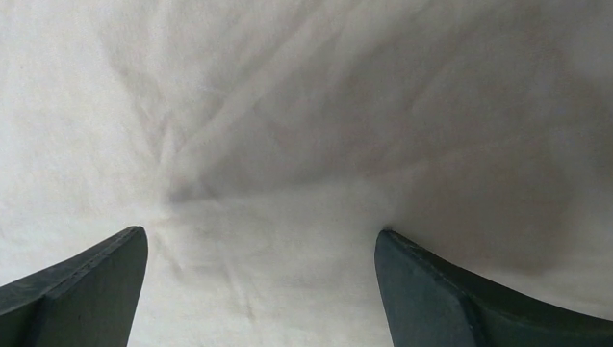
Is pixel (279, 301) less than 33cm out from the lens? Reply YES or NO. YES
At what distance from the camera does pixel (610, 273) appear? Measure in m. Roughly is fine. 0.14
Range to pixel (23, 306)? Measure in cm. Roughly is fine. 7
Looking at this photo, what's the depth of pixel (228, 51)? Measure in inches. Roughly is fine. 5
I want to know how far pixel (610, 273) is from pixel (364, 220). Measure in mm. 77
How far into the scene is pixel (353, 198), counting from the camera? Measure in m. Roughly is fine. 0.14
